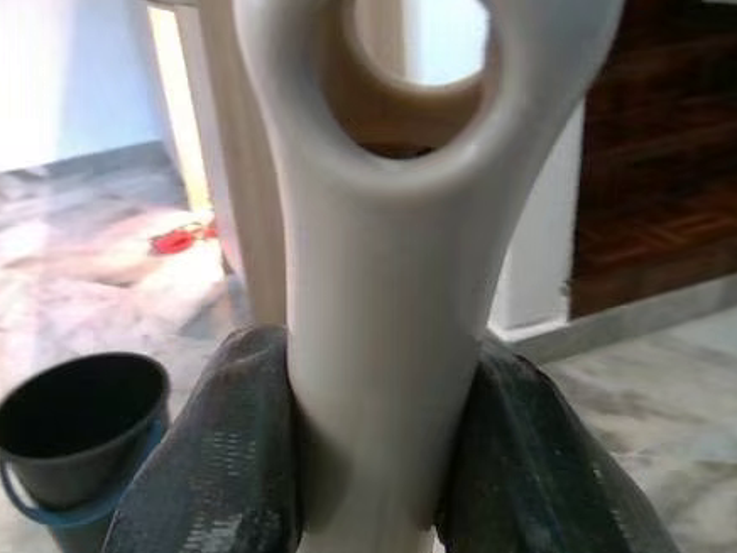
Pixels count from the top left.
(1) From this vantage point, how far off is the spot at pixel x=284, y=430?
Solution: 6.6 cm
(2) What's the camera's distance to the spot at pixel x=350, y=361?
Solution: 6.7 cm
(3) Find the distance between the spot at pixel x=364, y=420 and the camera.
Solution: 7.1 cm
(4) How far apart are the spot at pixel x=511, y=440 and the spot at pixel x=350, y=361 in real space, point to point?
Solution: 1.8 cm
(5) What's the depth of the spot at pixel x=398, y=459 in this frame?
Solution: 7.5 cm
